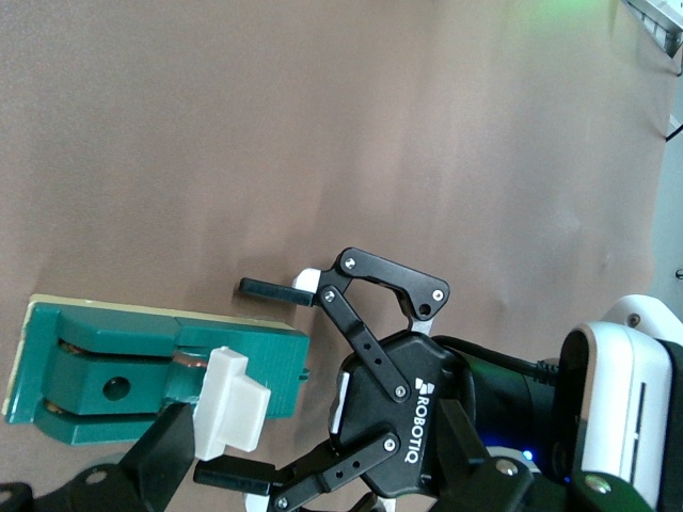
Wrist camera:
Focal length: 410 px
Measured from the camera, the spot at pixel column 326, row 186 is 0.25 m away.
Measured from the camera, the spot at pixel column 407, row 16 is 0.27 m away.
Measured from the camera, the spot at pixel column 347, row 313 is 0.20 m away.
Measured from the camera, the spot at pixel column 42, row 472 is 0.18 m away.
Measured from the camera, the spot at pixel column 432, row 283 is 0.20 m away.
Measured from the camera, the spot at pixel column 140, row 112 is 0.18 m away.
